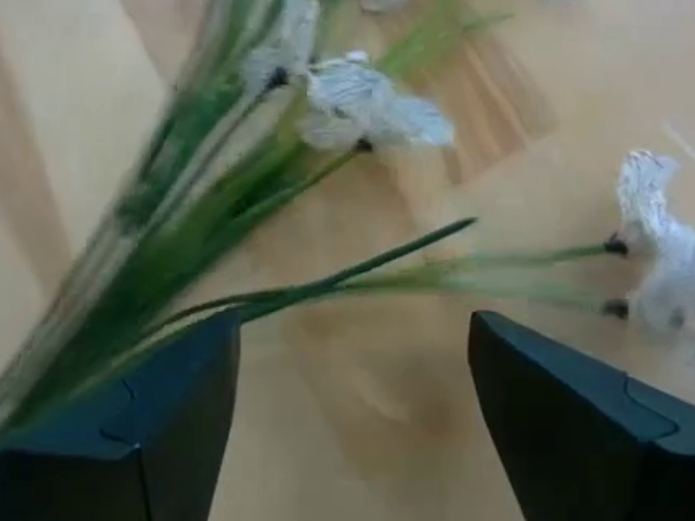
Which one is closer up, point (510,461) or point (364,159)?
point (510,461)

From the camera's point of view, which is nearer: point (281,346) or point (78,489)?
point (78,489)

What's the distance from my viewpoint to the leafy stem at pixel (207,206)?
14.2 centimetres

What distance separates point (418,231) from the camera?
12.9 centimetres

